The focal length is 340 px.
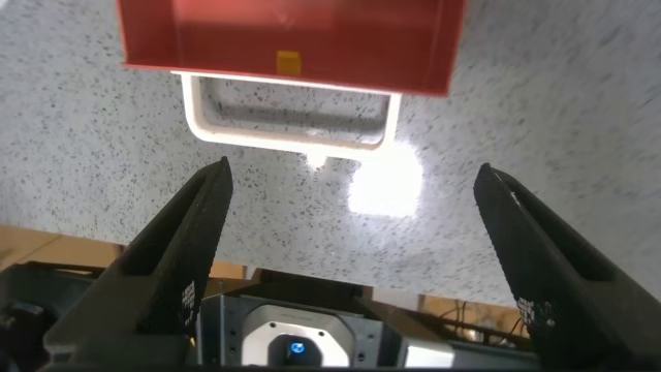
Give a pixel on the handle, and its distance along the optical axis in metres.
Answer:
(289,118), 0.269 metres

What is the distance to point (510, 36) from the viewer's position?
22.4cm

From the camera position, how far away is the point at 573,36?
21.9cm

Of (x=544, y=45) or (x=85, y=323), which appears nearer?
(x=85, y=323)

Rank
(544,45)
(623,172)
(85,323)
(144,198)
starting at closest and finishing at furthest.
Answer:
(85,323), (544,45), (623,172), (144,198)

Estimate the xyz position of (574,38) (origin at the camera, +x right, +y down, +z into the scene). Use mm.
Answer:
(163, -100, 219)

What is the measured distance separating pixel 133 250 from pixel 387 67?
0.692 ft

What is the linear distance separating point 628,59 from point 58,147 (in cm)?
46.3

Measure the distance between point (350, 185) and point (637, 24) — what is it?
8.56 inches

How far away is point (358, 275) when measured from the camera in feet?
1.05

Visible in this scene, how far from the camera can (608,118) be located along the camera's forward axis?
0.23 meters

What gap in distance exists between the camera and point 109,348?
59mm

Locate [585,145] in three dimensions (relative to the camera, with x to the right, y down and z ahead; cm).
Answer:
(18.9, -3.3, 24.4)

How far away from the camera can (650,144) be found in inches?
9.34

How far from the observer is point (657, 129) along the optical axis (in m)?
0.23

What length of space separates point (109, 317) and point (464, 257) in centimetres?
28.5

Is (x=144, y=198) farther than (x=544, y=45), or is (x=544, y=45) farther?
(x=144, y=198)

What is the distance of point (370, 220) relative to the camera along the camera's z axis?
0.970 feet
